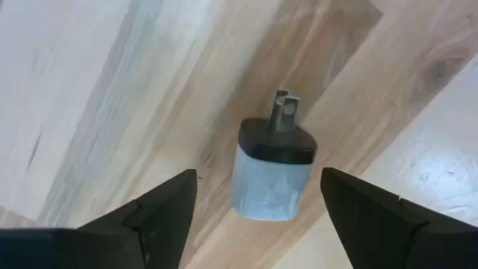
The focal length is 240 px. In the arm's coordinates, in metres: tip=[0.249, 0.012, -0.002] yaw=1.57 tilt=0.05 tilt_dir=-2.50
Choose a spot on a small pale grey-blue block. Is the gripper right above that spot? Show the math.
Small pale grey-blue block: pixel (272, 175)
Where the gripper would land: (263, 178)
Offset right in the image ≈ 0.003 m
Offset up in the image ≈ 0.008 m
Image right, in the arm's axes = (cos(yaw), sin(yaw)) = (cos(1.57), sin(1.57)) = (0.001, 1.000)
Image up, in the arm's axes = (-sin(yaw), cos(yaw)) = (-1.000, 0.001)
Move = offset right × image right + offset up × image up = 0.003 × (0.001, 1.000) + 0.008 × (-1.000, 0.001) = (-0.008, 0.003) m
Goal = tip + move = (0.249, 0.012) + (-0.008, 0.003) = (0.241, 0.015) m
Distance to move = √((-0.008)² + 0.003²) = 0.009 m
Lined up (within 0.02 m)? 0.009 < 0.02, so yes
